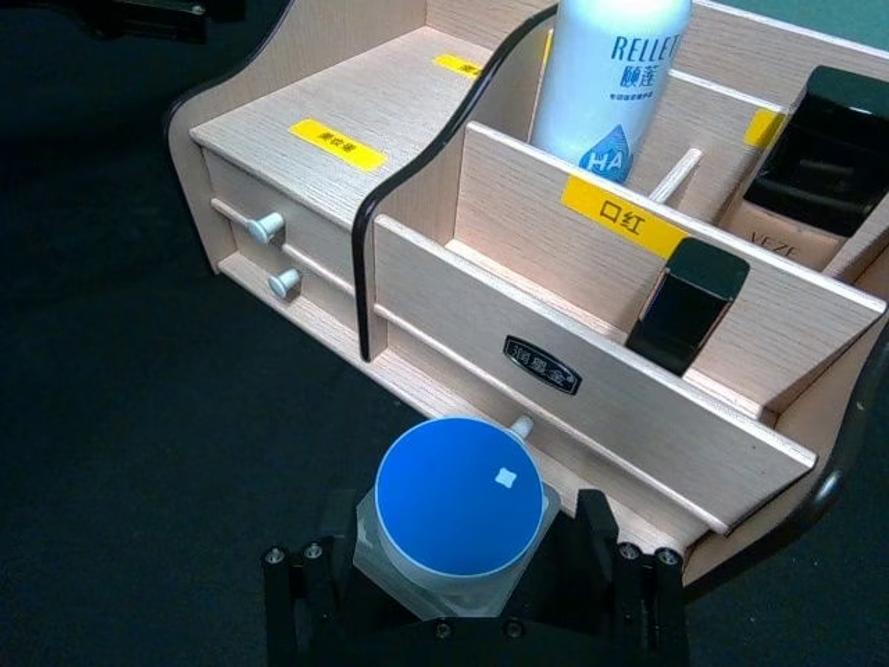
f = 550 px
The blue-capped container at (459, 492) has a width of 0.052 m.
